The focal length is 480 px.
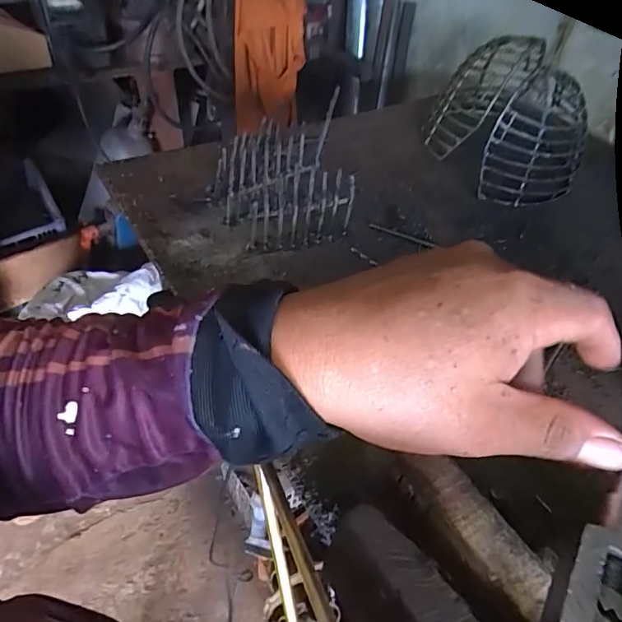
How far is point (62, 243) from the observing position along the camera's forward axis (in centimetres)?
151.7

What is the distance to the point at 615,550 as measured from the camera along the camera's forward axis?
15.4cm

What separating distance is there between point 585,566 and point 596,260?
0.675m

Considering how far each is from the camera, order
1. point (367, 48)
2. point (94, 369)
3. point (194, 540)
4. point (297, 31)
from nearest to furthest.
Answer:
point (94, 369)
point (194, 540)
point (297, 31)
point (367, 48)

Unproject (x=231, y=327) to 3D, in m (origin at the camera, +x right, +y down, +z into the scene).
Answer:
(-0.028, 0.006, 0.168)

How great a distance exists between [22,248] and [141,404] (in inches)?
61.90

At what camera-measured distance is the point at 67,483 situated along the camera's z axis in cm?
21.7

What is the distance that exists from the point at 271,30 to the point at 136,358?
137.7 cm

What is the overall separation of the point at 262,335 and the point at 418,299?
5.7 cm

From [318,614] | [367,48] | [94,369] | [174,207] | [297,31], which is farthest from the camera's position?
[367,48]

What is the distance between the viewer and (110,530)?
3.967 ft

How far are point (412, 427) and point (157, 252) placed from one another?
526mm

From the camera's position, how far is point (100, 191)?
4.819 feet

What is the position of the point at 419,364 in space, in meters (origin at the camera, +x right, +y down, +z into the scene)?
(0.037, 0.018, 0.164)

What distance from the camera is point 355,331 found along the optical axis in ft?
0.554

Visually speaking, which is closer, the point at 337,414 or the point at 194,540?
the point at 337,414

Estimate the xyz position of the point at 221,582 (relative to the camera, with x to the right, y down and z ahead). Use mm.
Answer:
(-214, 651, 1156)

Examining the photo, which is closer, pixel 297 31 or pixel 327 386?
pixel 327 386

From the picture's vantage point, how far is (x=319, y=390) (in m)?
0.167

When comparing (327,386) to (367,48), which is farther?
(367,48)

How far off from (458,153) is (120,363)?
2.651 ft

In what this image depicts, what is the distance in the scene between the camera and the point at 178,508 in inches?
50.01

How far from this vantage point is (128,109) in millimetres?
1595
